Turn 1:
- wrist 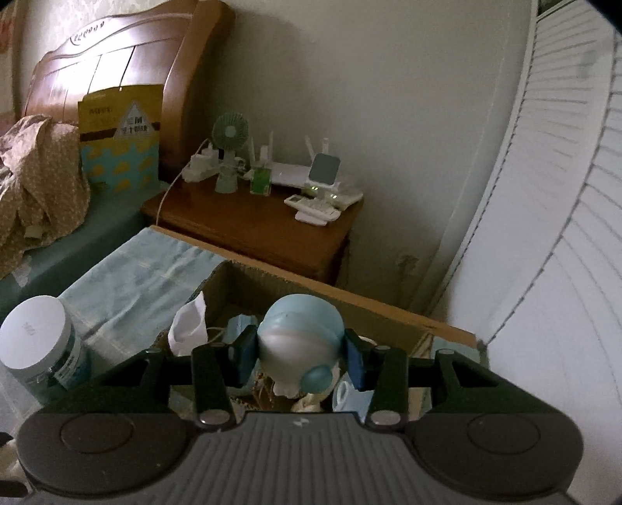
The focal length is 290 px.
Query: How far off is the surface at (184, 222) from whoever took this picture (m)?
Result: around 0.601 metres
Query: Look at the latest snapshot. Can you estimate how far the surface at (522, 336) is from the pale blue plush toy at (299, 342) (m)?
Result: around 0.317 metres
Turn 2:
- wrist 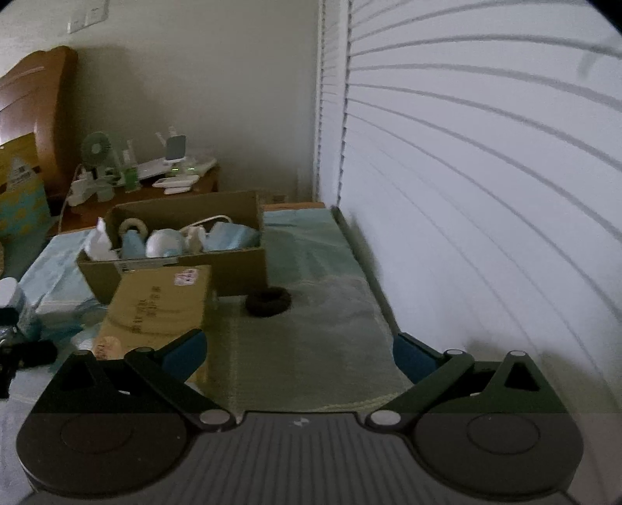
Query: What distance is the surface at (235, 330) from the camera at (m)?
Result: around 0.271 metres
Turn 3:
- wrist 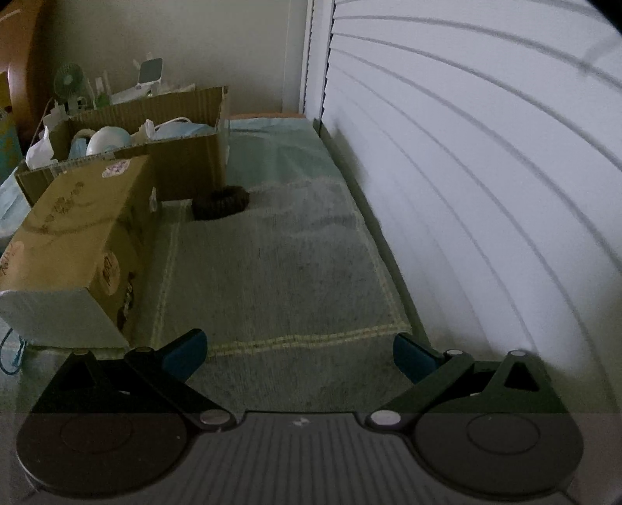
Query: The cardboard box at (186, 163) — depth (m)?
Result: around 0.213 metres
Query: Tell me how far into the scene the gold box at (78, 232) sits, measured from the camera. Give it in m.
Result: around 0.123 metres
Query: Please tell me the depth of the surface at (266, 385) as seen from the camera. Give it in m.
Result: around 0.138 metres
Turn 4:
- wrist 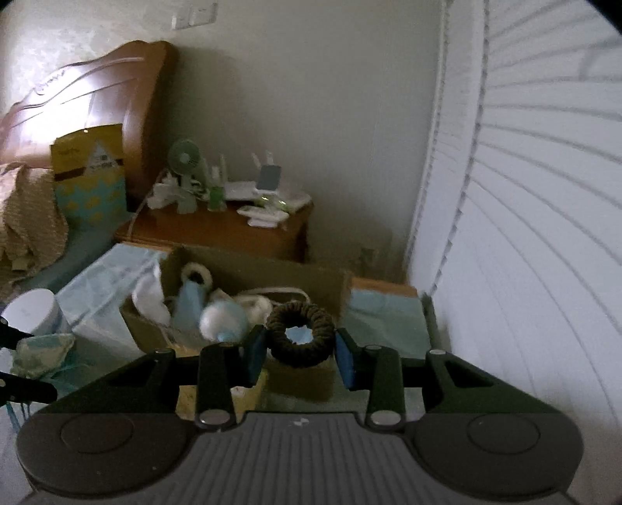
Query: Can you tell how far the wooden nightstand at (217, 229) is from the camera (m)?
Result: around 0.700 metres
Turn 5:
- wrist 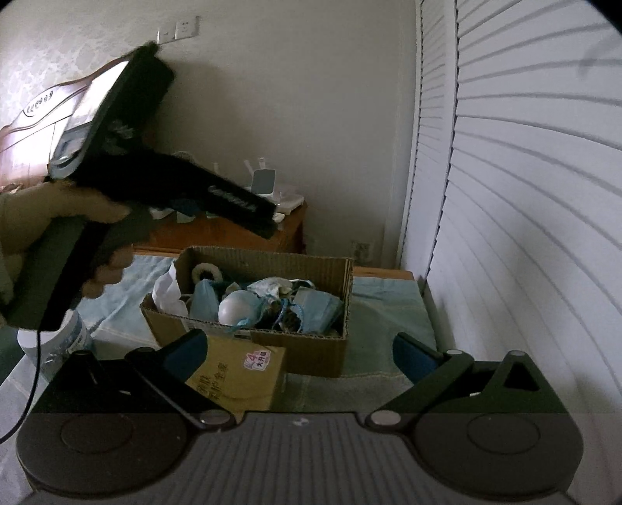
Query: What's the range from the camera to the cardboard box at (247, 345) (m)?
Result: around 0.248 metres
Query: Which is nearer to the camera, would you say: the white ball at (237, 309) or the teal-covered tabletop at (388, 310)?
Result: the white ball
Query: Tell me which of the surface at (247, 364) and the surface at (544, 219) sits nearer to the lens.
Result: the surface at (544, 219)
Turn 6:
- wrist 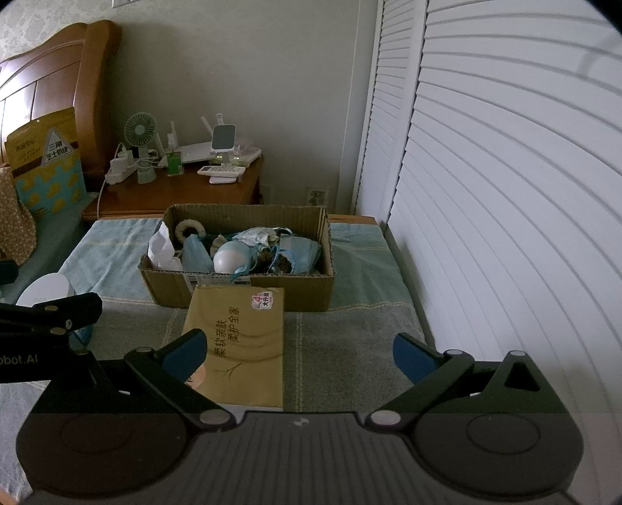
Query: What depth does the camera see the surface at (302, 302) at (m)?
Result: around 0.330 metres
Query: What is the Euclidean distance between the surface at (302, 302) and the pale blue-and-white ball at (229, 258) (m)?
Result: around 0.095 metres
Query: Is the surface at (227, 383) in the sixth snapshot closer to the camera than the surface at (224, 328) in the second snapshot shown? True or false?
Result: true
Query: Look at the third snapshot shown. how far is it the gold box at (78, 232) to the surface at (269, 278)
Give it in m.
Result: around 0.120 metres
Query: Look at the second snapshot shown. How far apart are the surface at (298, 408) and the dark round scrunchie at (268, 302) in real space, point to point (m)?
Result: around 0.113 metres
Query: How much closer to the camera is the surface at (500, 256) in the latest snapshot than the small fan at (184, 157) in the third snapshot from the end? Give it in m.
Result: 0.514 metres
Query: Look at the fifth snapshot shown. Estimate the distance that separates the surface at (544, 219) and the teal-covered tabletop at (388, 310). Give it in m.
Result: around 0.249 metres
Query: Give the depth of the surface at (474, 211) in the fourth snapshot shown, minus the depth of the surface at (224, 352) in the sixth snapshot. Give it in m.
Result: 0.072 metres
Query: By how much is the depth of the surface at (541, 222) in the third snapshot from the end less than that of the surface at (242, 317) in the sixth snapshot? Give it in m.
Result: 0.100 metres
